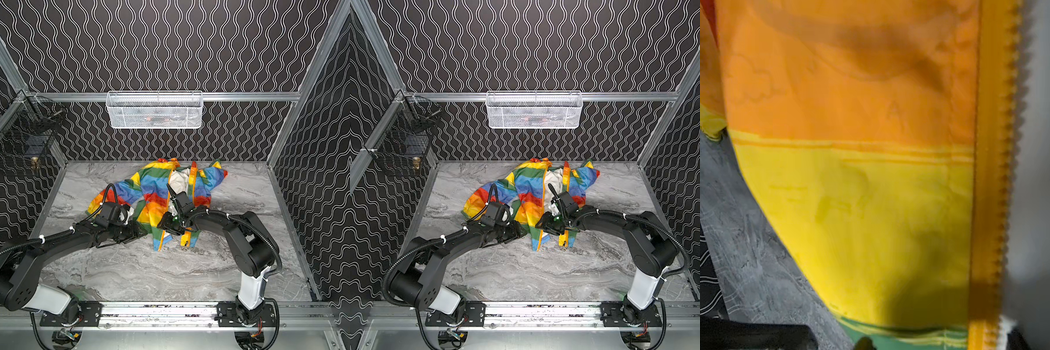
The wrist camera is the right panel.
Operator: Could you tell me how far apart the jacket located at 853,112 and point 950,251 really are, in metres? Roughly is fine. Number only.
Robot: 0.05
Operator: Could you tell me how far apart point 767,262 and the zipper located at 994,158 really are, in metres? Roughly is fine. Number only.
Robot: 0.31
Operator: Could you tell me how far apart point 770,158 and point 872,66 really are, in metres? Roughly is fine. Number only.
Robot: 0.05
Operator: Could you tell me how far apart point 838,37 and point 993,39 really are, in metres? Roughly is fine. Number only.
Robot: 0.04
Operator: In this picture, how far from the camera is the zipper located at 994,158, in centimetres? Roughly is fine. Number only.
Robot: 7
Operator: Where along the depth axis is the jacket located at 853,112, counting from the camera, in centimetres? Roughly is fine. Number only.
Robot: 8
